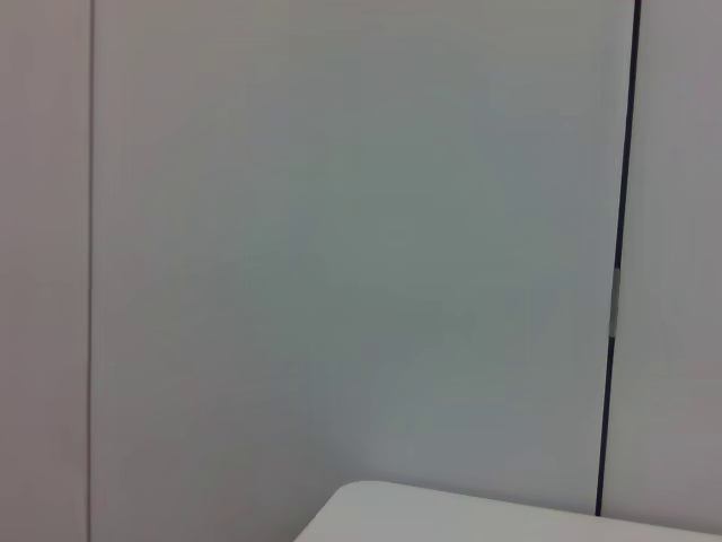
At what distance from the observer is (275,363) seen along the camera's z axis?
53.6 cm

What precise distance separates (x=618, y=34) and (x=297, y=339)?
0.30 meters

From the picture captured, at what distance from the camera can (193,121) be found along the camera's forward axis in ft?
1.74

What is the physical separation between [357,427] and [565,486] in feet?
0.50

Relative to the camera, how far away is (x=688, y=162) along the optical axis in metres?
0.43

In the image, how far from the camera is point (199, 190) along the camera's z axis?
21.15 inches

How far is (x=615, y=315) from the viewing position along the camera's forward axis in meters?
0.46

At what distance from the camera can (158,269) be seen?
0.56 metres

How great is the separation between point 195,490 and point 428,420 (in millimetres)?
212

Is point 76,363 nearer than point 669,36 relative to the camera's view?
No

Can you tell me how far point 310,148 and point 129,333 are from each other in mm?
220

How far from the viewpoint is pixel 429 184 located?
48.3 cm

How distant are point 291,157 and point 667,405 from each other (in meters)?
0.31

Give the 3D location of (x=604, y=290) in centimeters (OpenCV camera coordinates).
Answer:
(16.6, 1.1, 45.9)

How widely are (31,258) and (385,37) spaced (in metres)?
0.35

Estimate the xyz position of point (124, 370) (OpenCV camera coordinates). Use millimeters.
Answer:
(-191, 81, 579)

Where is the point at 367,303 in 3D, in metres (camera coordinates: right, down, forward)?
(0.010, 0.022, 0.507)

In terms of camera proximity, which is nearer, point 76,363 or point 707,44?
point 707,44

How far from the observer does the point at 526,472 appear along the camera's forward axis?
0.49m

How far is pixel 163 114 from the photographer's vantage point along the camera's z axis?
0.54m
